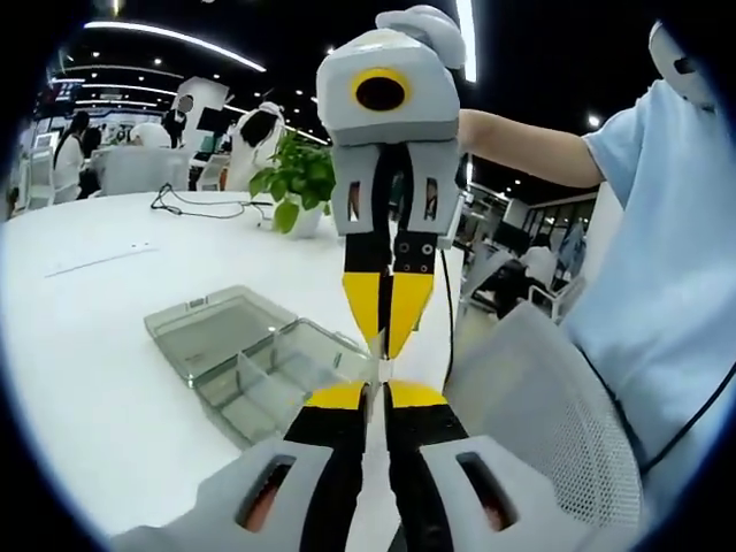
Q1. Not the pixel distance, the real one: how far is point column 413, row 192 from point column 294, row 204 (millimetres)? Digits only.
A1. 561

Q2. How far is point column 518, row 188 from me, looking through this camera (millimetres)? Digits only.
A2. 4762

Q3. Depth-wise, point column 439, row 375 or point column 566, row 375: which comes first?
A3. point column 566, row 375

